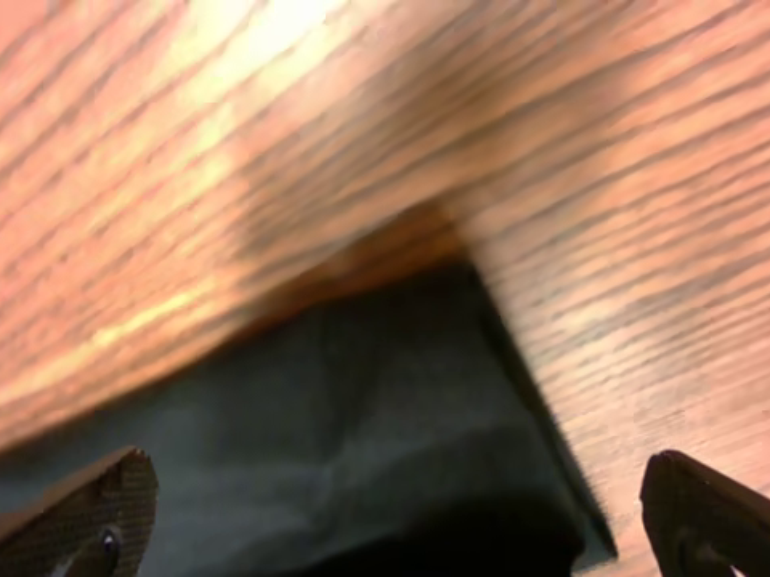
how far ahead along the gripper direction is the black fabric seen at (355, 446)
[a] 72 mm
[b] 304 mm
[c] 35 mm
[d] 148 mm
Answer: a
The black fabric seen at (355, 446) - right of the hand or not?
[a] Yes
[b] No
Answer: b
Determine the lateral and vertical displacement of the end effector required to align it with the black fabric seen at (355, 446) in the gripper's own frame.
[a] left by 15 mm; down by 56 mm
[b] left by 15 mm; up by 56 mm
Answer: a
